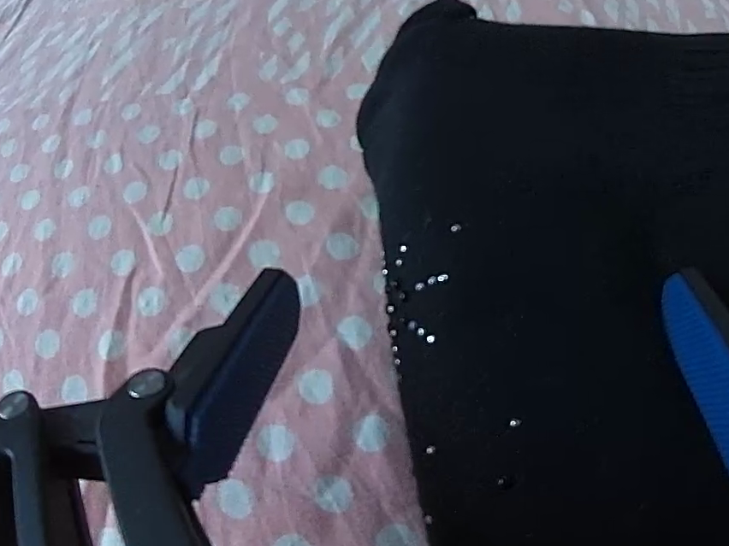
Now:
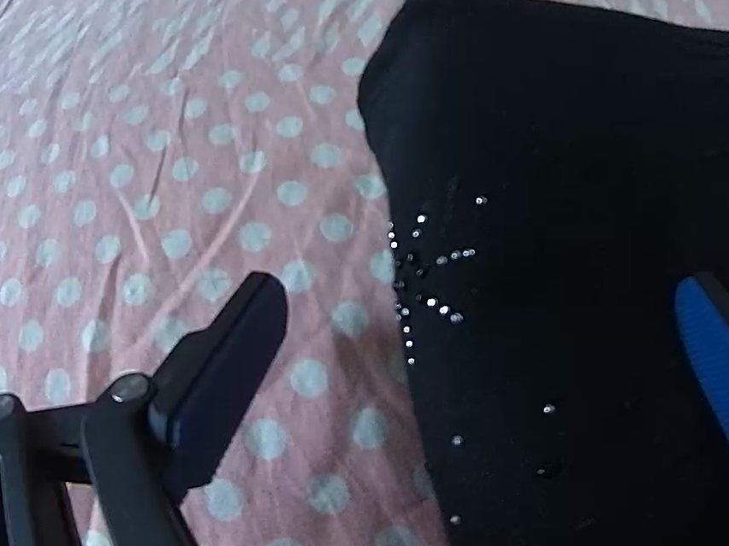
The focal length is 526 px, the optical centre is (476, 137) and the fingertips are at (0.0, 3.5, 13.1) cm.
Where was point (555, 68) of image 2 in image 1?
[547, 101]
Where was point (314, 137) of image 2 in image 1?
[320, 159]
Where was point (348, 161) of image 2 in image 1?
[353, 183]
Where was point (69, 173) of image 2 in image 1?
[83, 188]
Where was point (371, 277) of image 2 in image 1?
[375, 293]
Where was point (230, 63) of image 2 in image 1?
[239, 85]
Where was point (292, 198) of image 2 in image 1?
[299, 217]
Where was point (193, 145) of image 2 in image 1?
[204, 165]
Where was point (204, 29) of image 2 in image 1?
[213, 50]
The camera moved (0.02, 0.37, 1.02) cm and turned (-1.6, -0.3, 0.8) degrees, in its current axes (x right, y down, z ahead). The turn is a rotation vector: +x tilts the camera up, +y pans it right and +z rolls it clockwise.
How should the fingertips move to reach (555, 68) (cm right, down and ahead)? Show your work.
Same point in image 1: (547, 101)
Lens distortion: small
With the camera's turn undone = (547, 101) rotated by (1.6, 0.3, -0.8) degrees = (549, 85)
Shift in y = 85 - 68 = 17 px
Pixels from centre = 85 - 137 = -52 px
Depth = (focal length * move down - pixels from centre * move ahead) / shift = (526 * 0.37 - (-52) * 1.02) / 17 = (194.62 - (-53.04)) / 17 = 247.66 / 17 = 14.6 cm
Right of the camera = (x - centre x) * depth / focal length = (555 - 476) * 14.6 / 526 = 2.2 cm
Down from the camera = (y - centre y) * depth / focal length = (68 - 137) * 14.6 / 526 = -1.9 cm
Offset = (right, down, depth) - fingertips = (2.2, -1.9, 14.6) - (0.0, 3.5, 13.1) = (2.2, -5.4, 1.5) cm
Would closing now pinch that exact spot? no
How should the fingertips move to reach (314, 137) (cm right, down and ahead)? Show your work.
Same point in image 1: (320, 159)
Lens distortion: small
With the camera's turn undone = (320, 159) rotated by (1.6, 0.3, -0.8) degrees = (323, 146)
Shift in x = 323 - 314 = 9 px, too small to triangulate
Estimated depth ~ 17.4 cm
Right of the camera = (x - centre x) * depth / focal length = (314 - 476) * 17.4 / 526 = -5.4 cm
Down from the camera = (y - centre y) * depth / focal length = (137 - 137) * 17.4 / 526 = 0.0 cm
Offset = (right, down, depth) - fingertips = (-5.4, 0.0, 17.4) - (0.0, 3.5, 13.1) = (-5.4, -3.5, 4.3) cm
Would closing now pinch that exact spot? no
